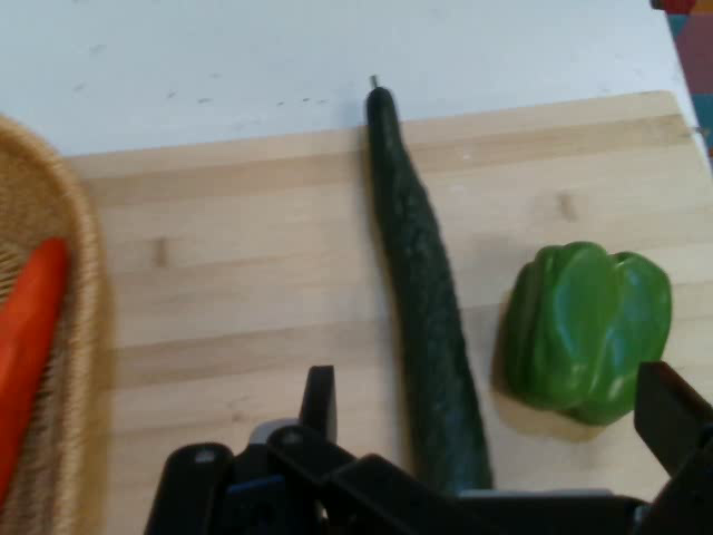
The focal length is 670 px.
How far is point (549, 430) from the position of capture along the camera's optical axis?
0.360 metres

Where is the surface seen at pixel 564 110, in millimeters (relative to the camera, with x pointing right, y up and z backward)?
(140, 105, -457)

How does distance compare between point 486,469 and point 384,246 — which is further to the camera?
point 384,246

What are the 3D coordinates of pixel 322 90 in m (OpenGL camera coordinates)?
(-0.025, 0.128, -0.491)

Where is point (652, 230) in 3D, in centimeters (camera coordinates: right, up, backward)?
(17.9, 2.2, -41.2)

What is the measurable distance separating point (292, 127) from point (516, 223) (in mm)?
171

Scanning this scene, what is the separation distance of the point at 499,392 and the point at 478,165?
151 millimetres

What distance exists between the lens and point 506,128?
1.481 feet

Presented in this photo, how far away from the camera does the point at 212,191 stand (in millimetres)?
433

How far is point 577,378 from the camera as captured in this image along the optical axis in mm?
323

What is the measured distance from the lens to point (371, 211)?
42.1 centimetres

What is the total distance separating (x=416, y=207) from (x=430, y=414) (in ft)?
0.387

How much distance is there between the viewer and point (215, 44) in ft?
1.690

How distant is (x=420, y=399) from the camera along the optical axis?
0.334 m

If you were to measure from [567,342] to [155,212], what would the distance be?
0.852 feet

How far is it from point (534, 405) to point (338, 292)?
0.415 ft

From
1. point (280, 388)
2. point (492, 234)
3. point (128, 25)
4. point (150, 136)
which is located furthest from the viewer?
point (128, 25)

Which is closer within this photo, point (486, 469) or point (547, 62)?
point (486, 469)

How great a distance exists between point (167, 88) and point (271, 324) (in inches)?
8.47

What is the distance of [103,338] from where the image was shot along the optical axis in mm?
389

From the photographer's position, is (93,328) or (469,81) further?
(469,81)

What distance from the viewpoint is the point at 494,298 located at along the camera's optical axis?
39.4 cm

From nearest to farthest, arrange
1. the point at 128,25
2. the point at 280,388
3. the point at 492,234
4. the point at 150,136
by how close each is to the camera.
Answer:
1. the point at 280,388
2. the point at 492,234
3. the point at 150,136
4. the point at 128,25
